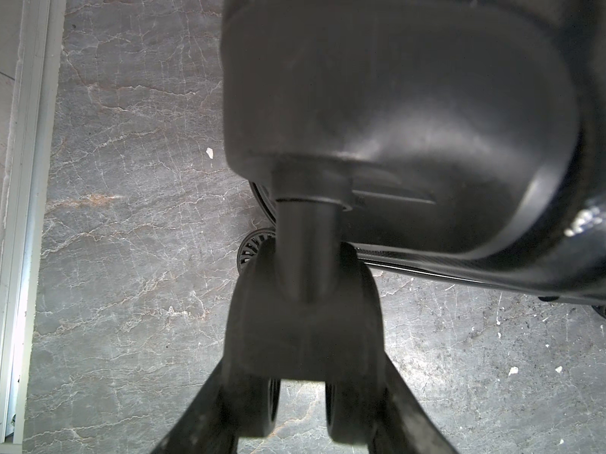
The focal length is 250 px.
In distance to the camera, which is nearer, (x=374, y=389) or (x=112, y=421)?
(x=374, y=389)

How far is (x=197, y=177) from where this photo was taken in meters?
0.251

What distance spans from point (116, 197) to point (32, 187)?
3.42 inches

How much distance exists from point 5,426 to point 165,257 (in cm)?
24.0

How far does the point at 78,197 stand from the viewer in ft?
0.807

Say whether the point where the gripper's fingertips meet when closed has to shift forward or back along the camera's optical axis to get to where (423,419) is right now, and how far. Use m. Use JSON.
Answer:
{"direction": "back", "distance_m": 0.033}

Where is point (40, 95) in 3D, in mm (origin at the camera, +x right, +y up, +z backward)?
(-264, 124, -252)

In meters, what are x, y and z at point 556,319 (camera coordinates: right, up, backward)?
(0.271, -0.093, -0.274)

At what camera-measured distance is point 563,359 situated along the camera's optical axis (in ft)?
0.903

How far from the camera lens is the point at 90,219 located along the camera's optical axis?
0.810 feet

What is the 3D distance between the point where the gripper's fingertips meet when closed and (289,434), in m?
0.220

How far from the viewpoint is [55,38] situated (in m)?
0.246

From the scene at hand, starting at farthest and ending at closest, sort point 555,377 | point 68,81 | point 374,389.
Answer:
point 555,377
point 68,81
point 374,389

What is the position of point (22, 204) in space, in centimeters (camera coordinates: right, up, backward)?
(-28.2, 2.1, -25.4)

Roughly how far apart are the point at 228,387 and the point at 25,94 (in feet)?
1.230

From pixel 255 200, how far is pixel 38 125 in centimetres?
22.8

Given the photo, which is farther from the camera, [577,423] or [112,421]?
[577,423]

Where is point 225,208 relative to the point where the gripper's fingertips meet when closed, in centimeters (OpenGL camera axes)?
(-7.8, 6.6, -15.6)

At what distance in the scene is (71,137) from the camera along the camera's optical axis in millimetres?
245

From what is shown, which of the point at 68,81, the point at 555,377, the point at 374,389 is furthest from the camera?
the point at 555,377

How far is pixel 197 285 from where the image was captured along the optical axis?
0.828 feet

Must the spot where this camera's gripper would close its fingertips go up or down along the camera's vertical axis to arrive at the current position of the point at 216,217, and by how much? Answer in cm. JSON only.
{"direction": "up", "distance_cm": 5.7}

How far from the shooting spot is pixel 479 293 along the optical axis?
269 mm

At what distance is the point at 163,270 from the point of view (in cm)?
25.1

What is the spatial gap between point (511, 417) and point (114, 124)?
0.494 metres

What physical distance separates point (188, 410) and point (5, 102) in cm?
39.9
